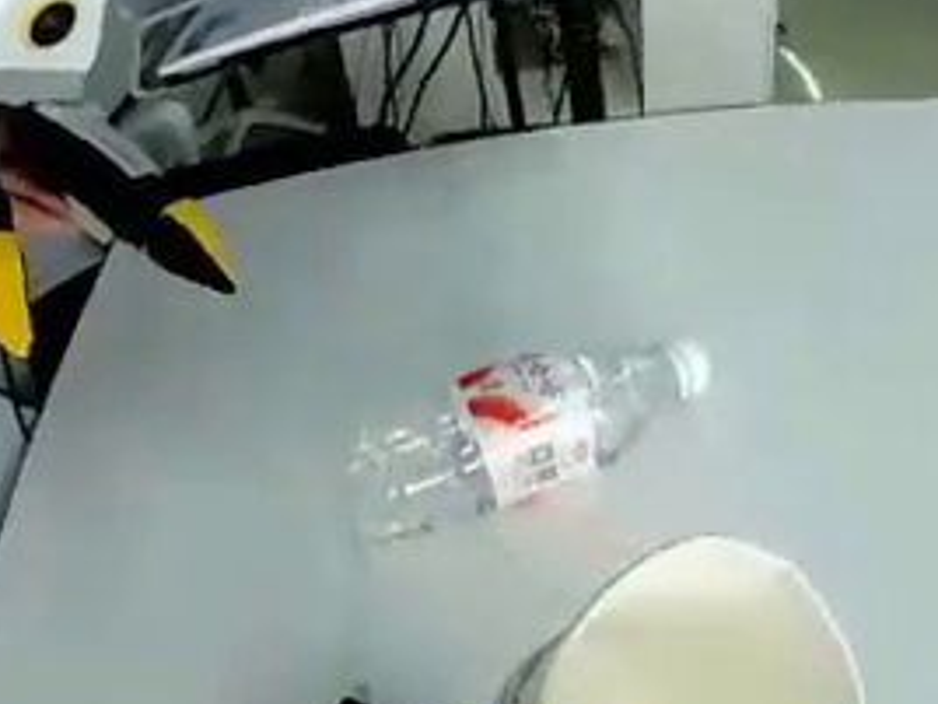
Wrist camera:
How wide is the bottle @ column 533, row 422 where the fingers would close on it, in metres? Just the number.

0.057

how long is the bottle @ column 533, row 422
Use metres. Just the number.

0.171

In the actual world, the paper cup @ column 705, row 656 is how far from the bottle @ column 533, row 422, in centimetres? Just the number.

17.6

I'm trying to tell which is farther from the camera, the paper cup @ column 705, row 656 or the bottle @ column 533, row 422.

bottle

